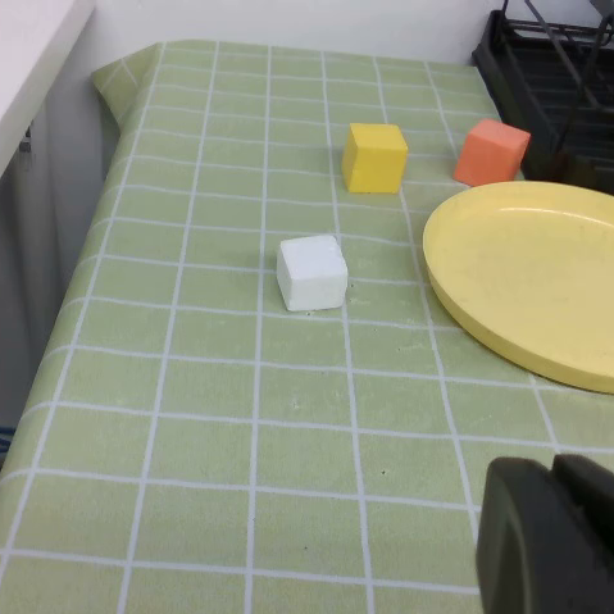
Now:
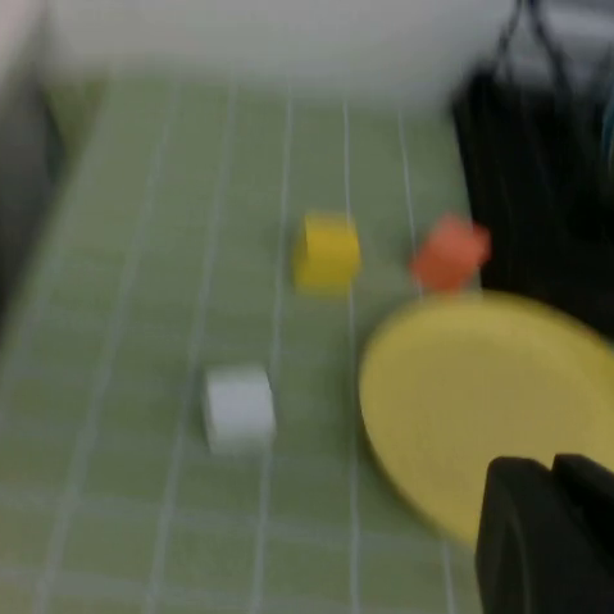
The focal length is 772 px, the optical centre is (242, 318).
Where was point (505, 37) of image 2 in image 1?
out of view
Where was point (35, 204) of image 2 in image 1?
[94, 210]
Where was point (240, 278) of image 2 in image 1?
[296, 181]
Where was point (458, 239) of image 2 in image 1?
[500, 127]
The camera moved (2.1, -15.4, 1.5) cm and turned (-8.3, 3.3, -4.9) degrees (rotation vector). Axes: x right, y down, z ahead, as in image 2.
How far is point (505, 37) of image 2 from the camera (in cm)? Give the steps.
Match in image 1: out of view, so can't triangulate
Depth by eye: about 69.6 cm
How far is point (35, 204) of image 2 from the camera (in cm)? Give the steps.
Match in image 1: (94, 210)
Lens distortion: small
Without the rotation = (94, 210) rotated by (8.3, -3.3, 4.9) degrees = (57, 76)
Disparity in y = 76 - 204 = -128 px
Pixels from centre = 76 - 318 = -242 px
Depth = (focal length * move down - pixels from centre * move ahead) / disparity = (772 * (-15.4) - (-242) * 1.5) / (-128) = (-11888.8 - (-363)) / (-128) = -11525.8 / (-128) = 90.0 cm
